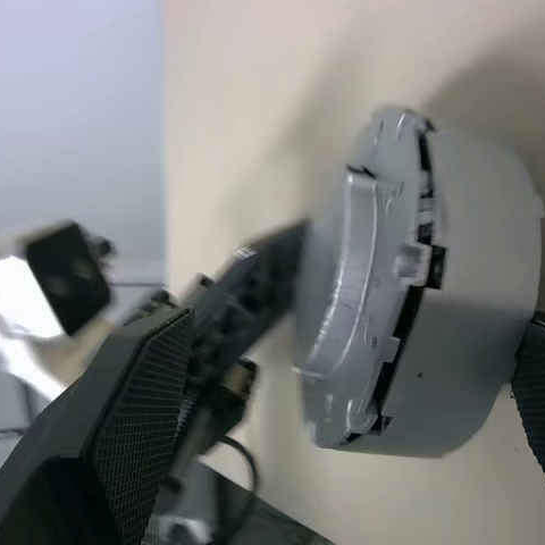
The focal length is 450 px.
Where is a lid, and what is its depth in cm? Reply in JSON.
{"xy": [348, 294], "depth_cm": 8.9}
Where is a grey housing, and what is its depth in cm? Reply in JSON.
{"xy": [433, 285], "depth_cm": 7.9}
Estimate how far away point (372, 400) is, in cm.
8.5
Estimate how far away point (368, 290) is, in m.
0.088
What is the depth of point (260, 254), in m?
0.161
